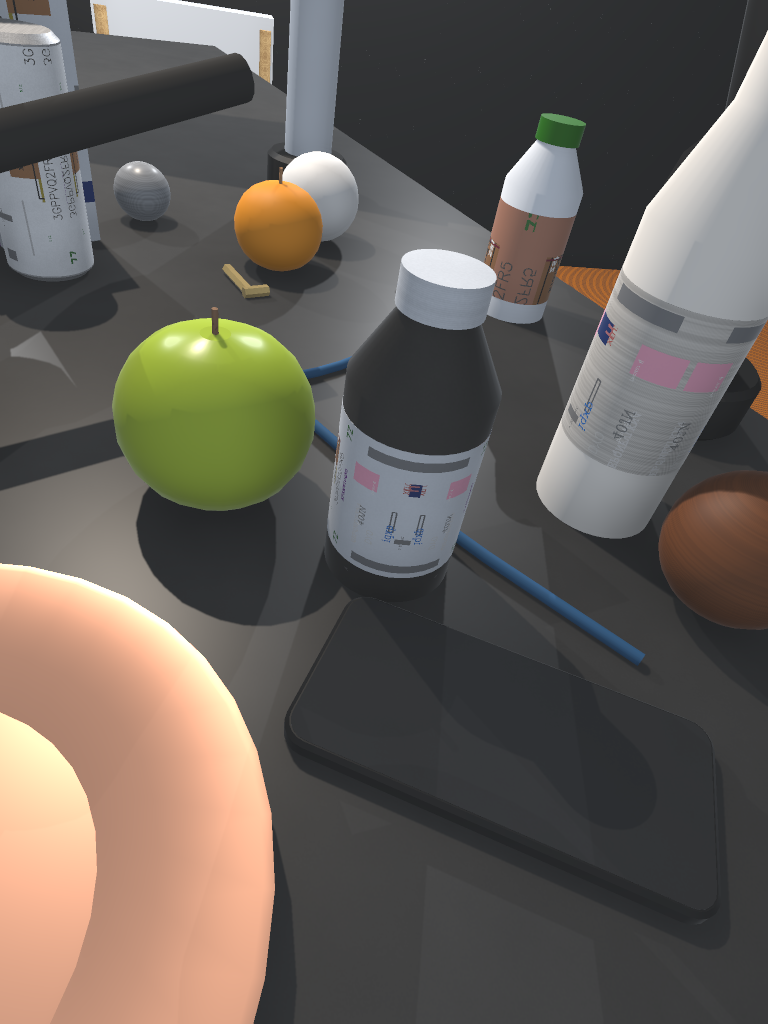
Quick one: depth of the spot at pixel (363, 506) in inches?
9.2 inches
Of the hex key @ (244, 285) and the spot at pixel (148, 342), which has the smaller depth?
the spot at pixel (148, 342)
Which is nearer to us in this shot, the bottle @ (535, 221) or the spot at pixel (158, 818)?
the spot at pixel (158, 818)
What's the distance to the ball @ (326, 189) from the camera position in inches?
19.6 inches
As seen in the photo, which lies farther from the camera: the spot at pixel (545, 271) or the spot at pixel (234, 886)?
the spot at pixel (545, 271)
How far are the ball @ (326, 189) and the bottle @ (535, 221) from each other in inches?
6.7 inches
